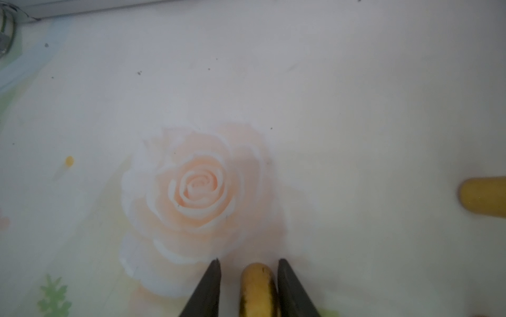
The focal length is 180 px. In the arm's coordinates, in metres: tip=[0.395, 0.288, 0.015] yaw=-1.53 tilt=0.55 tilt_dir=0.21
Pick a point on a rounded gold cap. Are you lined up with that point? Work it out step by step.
Rounded gold cap: pixel (257, 288)
Spot straight below the gripper: (249, 267)
Gap right in the picture: about 0.005 m
Gap up in the picture: about -0.003 m
Picture right, in the arm's axes = (cos(yaw), sin(yaw)) = (cos(-1.53), sin(-1.53)) = (0.041, -0.999)
Picture up, in the arm's axes = (-sin(yaw), cos(yaw)) = (0.999, 0.041)
Move = gap right * picture right + gap up * picture up = 0.005 * (0.041, -0.999) + (-0.003) * (0.999, 0.041) = (-0.003, -0.005) m
Target = tip + move = (0.395, 0.288) + (-0.003, -0.005) = (0.392, 0.283) m
Distance to move = sqrt((-0.003)^2 + (-0.005)^2) = 0.006 m
Lined up (within 0.02 m)? 0.006 < 0.02, so yes
